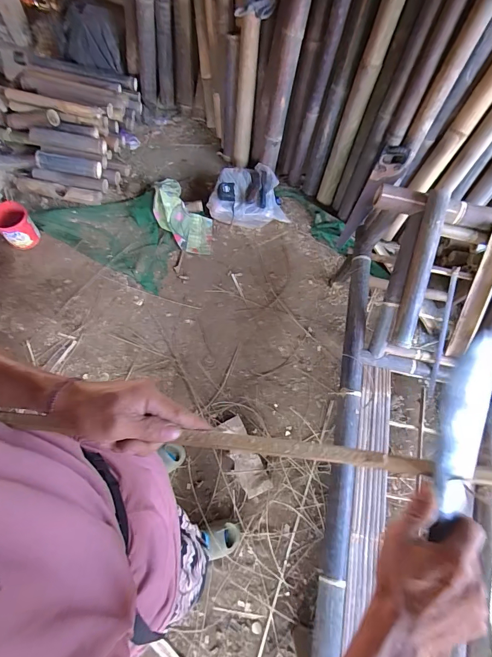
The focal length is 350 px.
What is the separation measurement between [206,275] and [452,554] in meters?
1.399

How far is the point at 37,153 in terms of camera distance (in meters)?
1.513

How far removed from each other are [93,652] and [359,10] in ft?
5.918

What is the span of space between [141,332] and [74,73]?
4.308ft

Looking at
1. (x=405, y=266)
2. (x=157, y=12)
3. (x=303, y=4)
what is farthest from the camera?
(x=157, y=12)

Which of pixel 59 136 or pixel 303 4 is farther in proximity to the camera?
pixel 59 136

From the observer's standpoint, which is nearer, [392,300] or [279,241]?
[392,300]

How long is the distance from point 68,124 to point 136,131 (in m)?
0.382

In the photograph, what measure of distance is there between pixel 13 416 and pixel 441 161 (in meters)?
1.682

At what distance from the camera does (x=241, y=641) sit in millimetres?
1148

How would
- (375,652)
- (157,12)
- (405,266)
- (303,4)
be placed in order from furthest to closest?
(157,12) > (303,4) > (405,266) > (375,652)

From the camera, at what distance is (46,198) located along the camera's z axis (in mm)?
1590

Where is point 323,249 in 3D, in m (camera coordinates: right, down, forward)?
(0.383, -0.385, 1.713)

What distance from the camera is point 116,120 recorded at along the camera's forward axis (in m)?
1.685

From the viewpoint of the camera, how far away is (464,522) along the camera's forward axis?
32.2 centimetres

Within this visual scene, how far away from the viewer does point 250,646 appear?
1.145m

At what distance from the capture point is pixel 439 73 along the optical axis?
3.900 feet

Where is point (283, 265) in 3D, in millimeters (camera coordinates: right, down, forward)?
(179, -296, 1646)

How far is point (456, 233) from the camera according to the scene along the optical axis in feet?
3.718

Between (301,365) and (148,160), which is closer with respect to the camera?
(301,365)

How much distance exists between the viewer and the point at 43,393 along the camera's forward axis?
33.4 centimetres

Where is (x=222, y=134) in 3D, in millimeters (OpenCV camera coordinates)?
(-127, -1038, 1868)

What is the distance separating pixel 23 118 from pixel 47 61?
362mm
